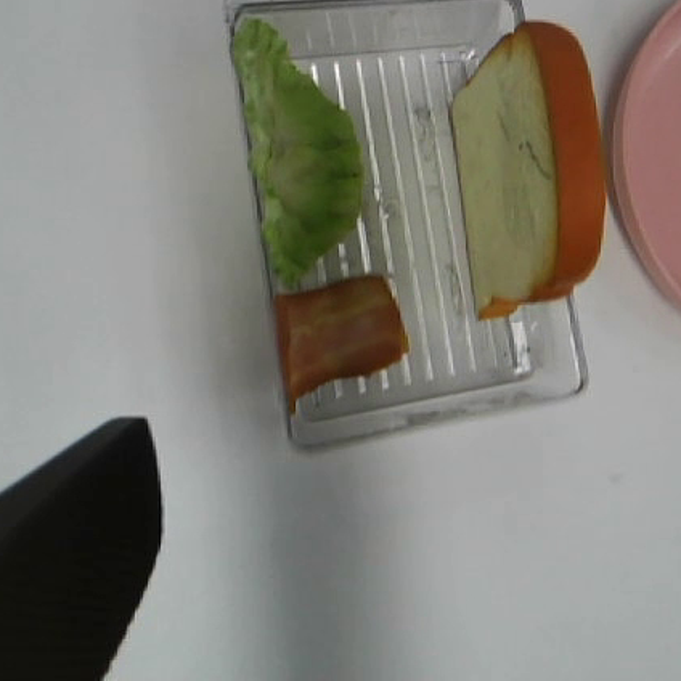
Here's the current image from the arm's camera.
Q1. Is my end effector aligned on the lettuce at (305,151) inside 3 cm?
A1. No.

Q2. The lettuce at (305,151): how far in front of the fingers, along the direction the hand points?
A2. Around 26.9 cm.

